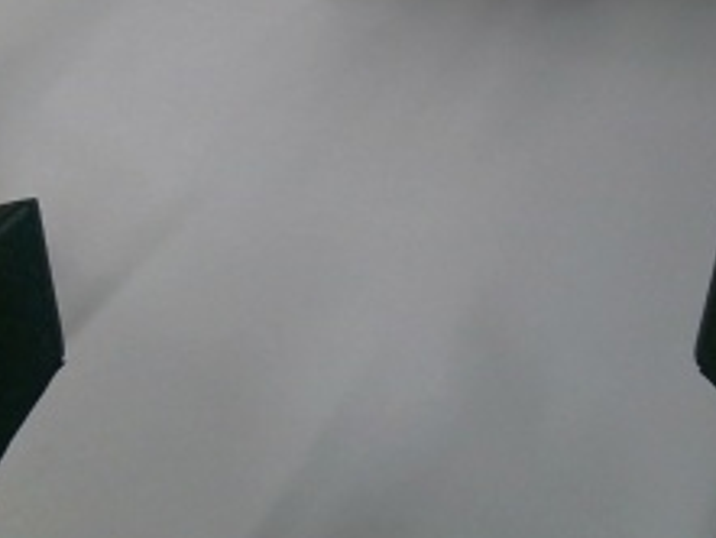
Operator: How far does the camera sit from point (144, 439)?
Robot: 160 mm
Operator: distance camera point (202, 335)
Robot: 177 mm
Operator: I'm trying to figure out if point (494, 108) or point (251, 328) is closer to the camera. Which?
Robot: Point (251, 328)
